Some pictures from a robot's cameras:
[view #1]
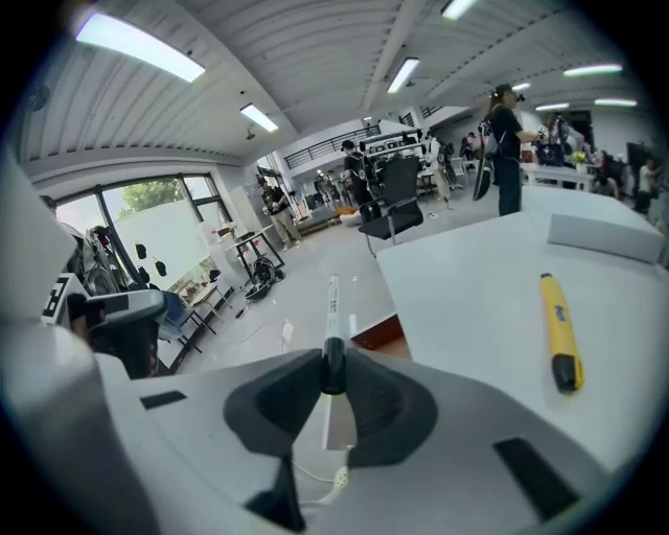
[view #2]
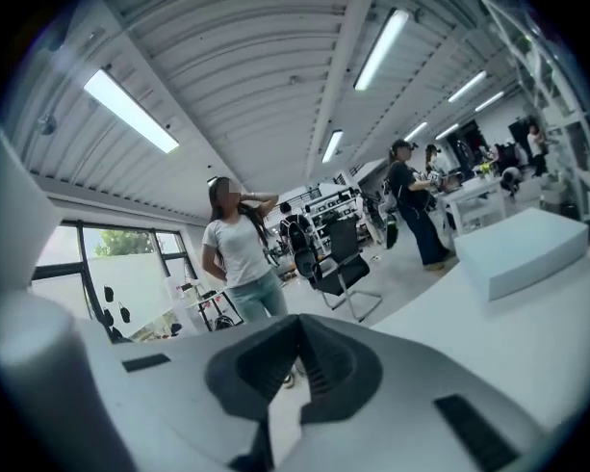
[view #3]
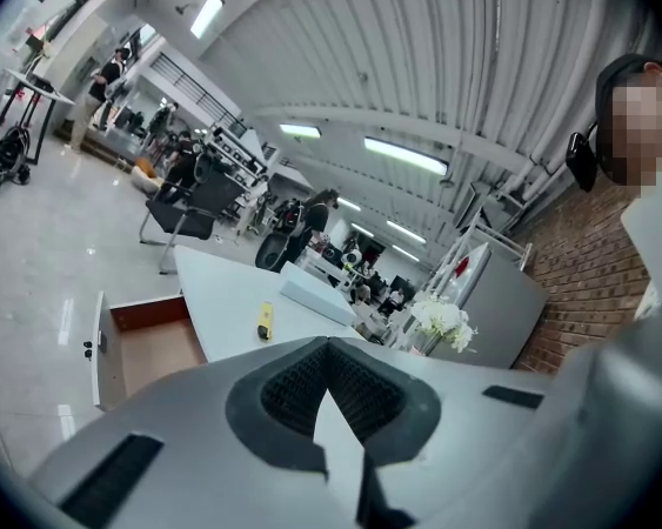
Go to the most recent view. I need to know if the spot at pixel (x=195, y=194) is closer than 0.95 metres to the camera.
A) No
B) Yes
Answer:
A
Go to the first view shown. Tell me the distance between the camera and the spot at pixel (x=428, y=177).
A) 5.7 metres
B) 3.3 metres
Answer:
B
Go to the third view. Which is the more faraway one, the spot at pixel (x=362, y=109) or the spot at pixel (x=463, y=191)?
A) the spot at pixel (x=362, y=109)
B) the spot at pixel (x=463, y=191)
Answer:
B
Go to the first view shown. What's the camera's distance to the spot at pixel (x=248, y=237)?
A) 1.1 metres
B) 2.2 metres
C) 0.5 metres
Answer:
B
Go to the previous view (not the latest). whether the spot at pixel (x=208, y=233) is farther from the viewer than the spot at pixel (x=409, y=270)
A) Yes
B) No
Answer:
B
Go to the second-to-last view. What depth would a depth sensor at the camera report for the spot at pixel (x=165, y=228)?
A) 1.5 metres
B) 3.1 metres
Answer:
B
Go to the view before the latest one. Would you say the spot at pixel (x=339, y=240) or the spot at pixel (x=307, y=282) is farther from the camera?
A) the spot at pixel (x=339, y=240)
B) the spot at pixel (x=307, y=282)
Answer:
B
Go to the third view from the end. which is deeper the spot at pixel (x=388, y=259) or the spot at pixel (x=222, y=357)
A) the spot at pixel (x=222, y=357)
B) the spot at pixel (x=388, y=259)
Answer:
A
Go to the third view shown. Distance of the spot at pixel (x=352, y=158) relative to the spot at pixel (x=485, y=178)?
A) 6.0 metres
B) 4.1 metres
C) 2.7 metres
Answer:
C
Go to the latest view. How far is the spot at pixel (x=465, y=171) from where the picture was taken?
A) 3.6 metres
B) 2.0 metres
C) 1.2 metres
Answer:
B
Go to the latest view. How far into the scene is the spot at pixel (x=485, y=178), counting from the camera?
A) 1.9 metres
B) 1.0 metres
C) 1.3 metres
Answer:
A
